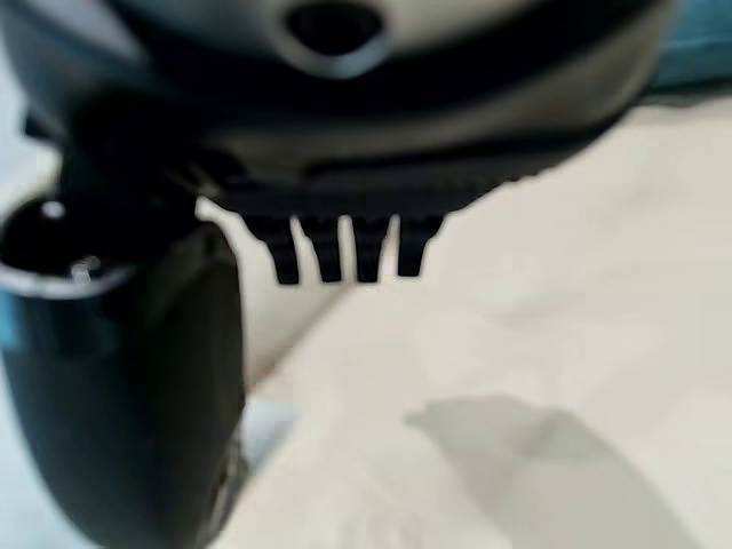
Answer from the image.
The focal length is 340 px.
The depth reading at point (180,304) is 7 cm.
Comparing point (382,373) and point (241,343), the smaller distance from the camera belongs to point (241,343).
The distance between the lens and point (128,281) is 6 cm.
